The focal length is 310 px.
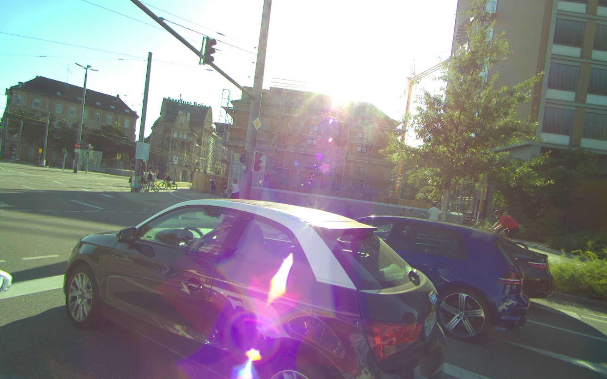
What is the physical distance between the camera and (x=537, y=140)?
7.85 metres

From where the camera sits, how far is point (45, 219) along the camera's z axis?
8.59 metres

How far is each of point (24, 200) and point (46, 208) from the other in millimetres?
2483

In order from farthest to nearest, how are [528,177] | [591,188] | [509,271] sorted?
1. [591,188]
2. [528,177]
3. [509,271]

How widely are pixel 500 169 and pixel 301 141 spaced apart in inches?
1183

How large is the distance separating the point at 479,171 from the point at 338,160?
2934cm

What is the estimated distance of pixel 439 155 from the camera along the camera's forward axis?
357 inches

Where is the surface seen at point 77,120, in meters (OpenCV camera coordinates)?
(-55.58, -18.32, 76.39)

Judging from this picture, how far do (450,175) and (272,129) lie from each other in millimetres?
30704

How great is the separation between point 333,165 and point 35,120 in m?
65.2

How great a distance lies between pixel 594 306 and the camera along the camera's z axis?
281 inches

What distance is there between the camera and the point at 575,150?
22.7 metres

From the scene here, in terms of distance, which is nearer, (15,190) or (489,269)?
(489,269)

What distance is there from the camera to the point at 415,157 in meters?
9.60

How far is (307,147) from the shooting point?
37.1 m

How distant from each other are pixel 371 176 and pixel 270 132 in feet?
43.9

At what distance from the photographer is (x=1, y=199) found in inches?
461

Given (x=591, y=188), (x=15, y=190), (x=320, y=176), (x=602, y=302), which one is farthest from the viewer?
(x=320, y=176)

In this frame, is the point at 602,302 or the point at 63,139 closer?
the point at 602,302

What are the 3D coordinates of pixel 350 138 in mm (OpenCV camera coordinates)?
(5607, -6985, 38065)

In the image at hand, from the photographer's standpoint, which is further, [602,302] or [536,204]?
[536,204]

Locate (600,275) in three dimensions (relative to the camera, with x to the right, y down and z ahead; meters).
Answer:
(7.46, 1.90, 7.88)

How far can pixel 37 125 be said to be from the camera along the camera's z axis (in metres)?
62.3
